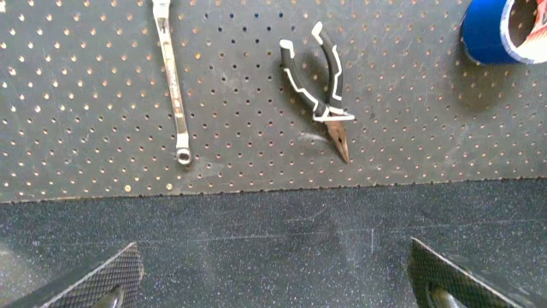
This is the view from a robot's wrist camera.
Q: From the camera, how far is the spot at pixel (x=425, y=117)?
A) 33.9 centimeters
B) 68.1 centimeters
A: A)
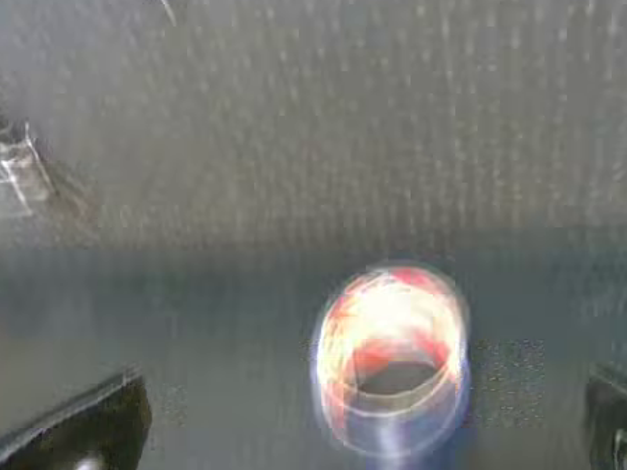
Q: From the camera, how far is the spot at pixel (x=345, y=332)?
A) 18.6 centimeters
B) 34.6 centimeters
C) 10.0 centimeters
D) 64.3 centimeters
A: B)
